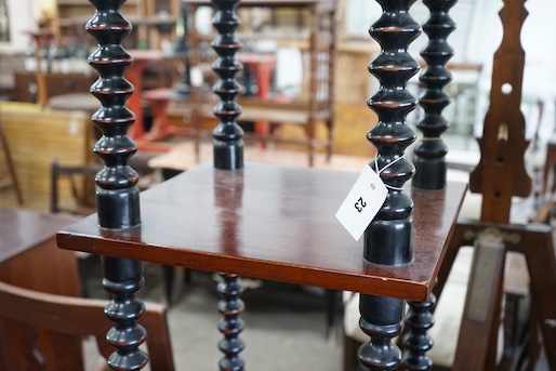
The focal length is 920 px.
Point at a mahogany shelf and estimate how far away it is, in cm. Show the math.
Pixel: (272, 228)
Opposite edges: (64, 228), (447, 241)
Apparent size = √((447 − 64)² + (241 − 228)²) = 383 px
Physical size ≈ 39.5 cm
Distance = focal length × physical size ÷ apparent size = 920 × 39.5 ÷ 383 = 94.9 cm
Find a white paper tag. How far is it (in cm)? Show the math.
Pixel: (362, 202)
Opposite edges: (348, 232), (375, 173)
Apparent size = √((375 − 348)² + (232 − 173)²) = 65 px
Physical size ≈ 6.0 cm
Distance = focal length × physical size ÷ apparent size = 920 × 6.0 ÷ 65 = 84.9 cm
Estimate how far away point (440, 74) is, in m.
1.15
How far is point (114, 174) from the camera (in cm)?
94.7
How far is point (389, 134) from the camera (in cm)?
84.3
